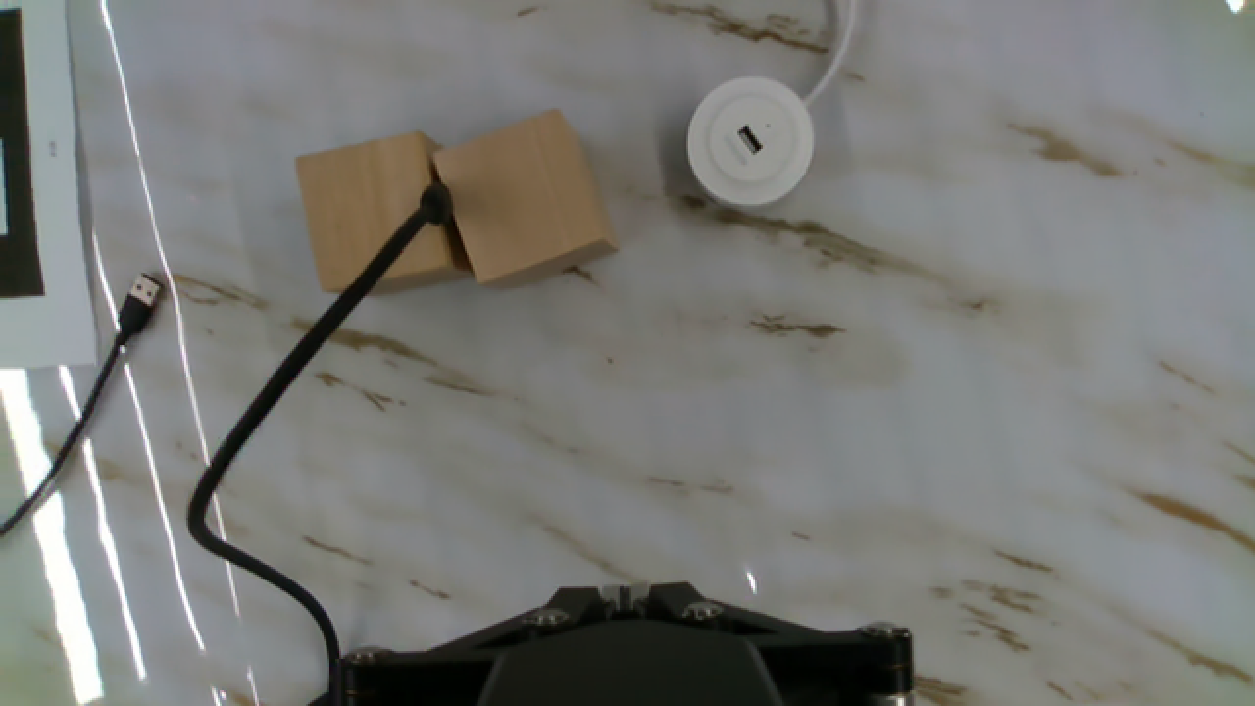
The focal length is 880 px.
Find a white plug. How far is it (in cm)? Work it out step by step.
Location: (752, 130)
Edge pixels: (751, 77), (751, 206)
Size in the image = 206 - 77 = 129 px
True size ≈ 6.0 cm
Distance = focal length * true size / size in the image = 880 * 6.0 / 129 = 40.9 cm
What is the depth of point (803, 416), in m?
0.440
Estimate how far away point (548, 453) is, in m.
0.453
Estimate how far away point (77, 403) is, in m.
0.475
